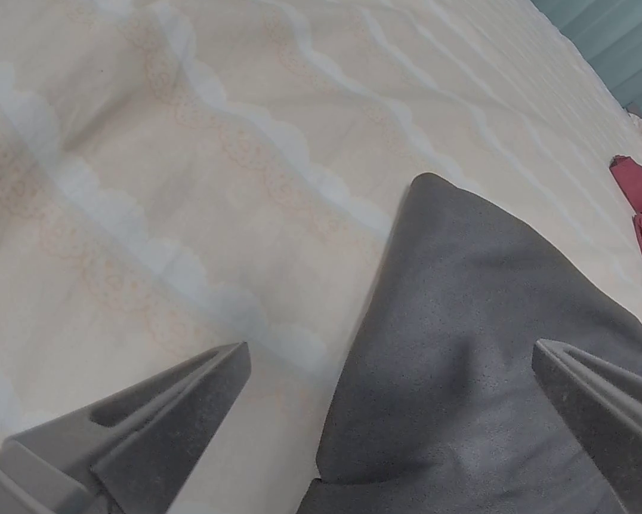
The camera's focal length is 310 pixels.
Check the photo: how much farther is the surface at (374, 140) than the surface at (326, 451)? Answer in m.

roughly 0.061 metres

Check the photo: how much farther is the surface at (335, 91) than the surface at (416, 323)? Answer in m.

roughly 0.045 metres

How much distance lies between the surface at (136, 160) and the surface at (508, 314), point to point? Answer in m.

roughly 0.178 metres

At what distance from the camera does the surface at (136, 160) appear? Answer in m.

roughly 0.117 metres

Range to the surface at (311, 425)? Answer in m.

roughly 0.116 metres

